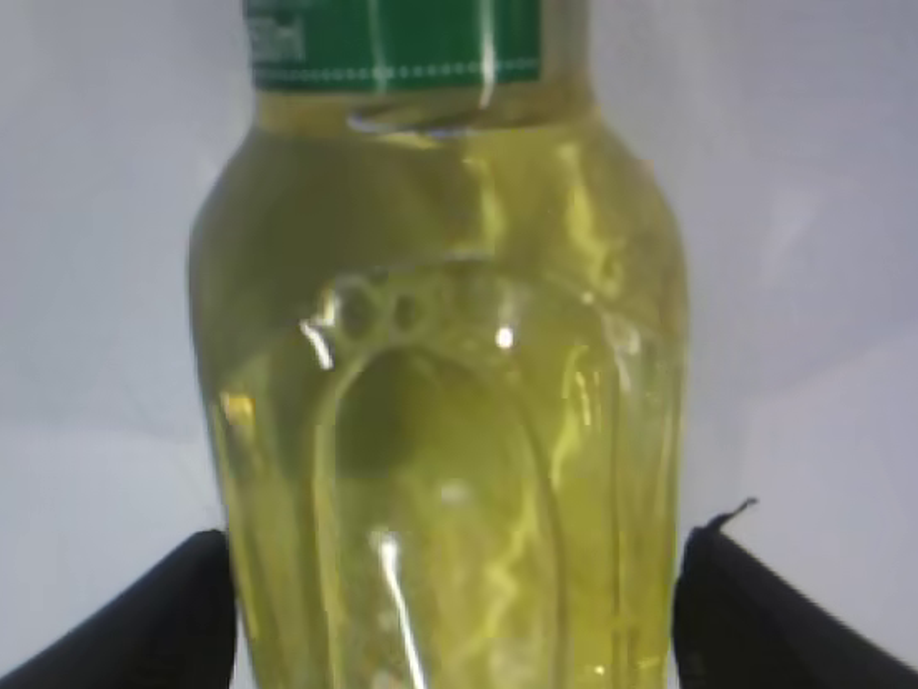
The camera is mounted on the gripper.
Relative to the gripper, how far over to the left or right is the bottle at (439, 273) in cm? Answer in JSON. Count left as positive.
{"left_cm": 0.3}

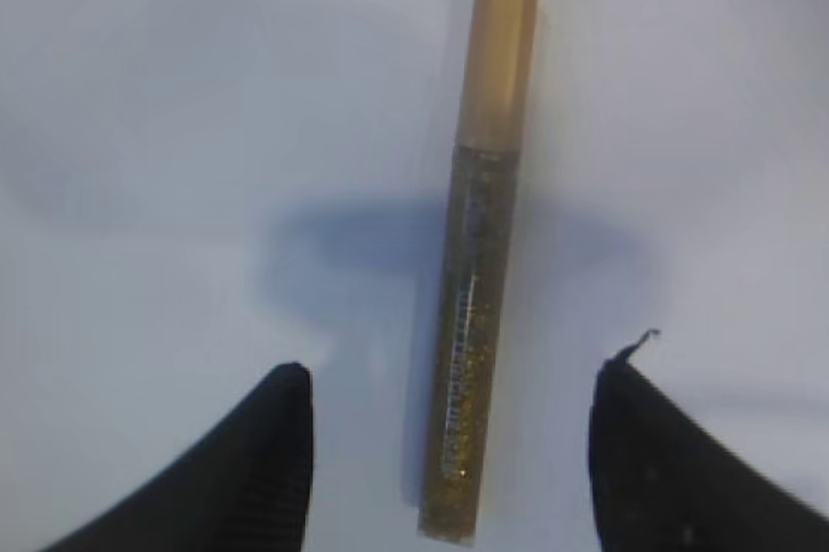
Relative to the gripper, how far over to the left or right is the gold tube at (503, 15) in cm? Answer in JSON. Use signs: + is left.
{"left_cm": -1.0}

